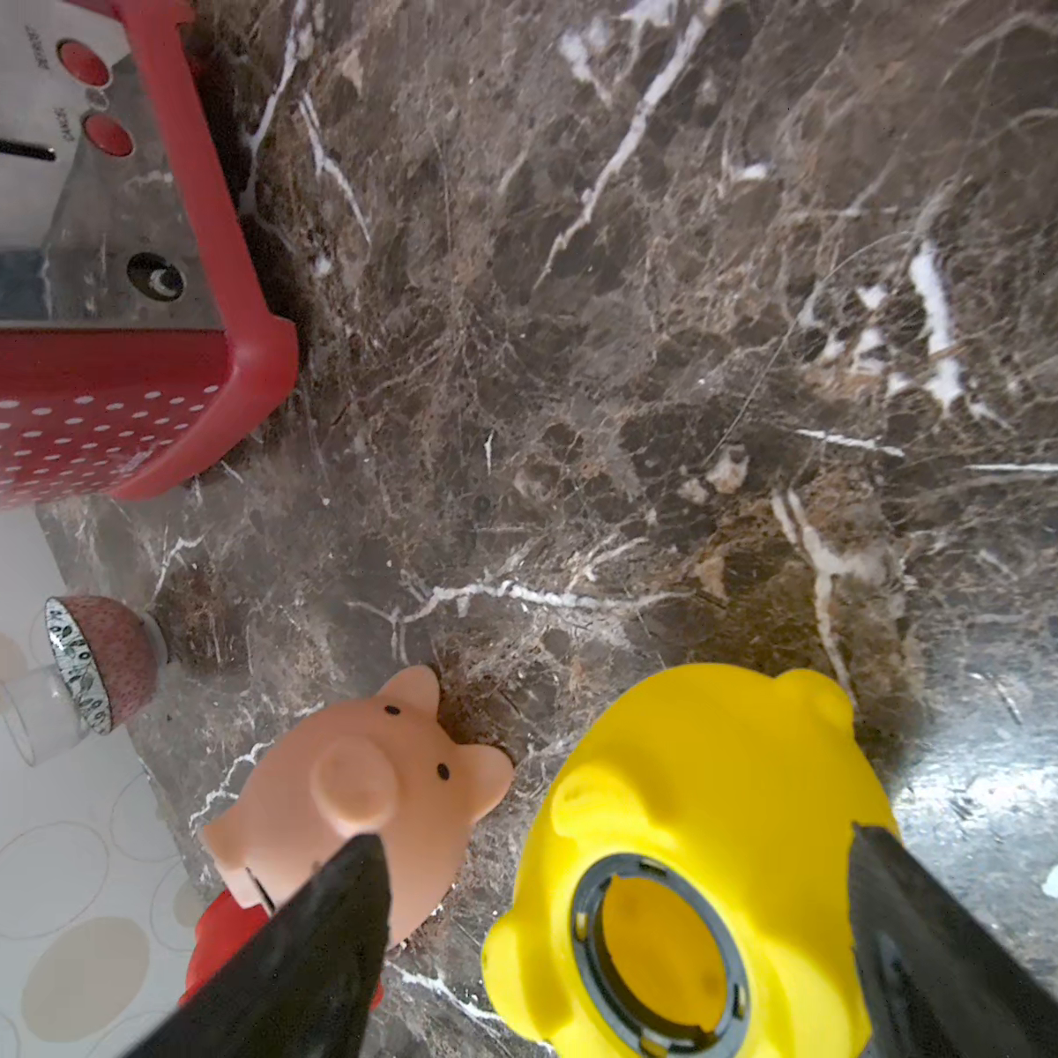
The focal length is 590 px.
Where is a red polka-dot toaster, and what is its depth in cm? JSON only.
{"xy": [29, 336], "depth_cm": 22.1}
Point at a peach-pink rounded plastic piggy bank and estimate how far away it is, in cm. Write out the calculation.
Location: (364, 769)
Endpoints: (283, 736), (443, 896)
Apparent span = √((443 - 283)² + (896 - 736)²) = 226 px
Actual span ≈ 9.8 cm
Distance = focal length × actual span / apparent span = 590 × 9.8 / 226 = 25.6 cm
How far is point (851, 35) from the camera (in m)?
0.151
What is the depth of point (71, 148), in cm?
23.8
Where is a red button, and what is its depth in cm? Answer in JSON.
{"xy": [82, 63], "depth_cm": 24.6}
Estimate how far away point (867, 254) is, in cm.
16.1
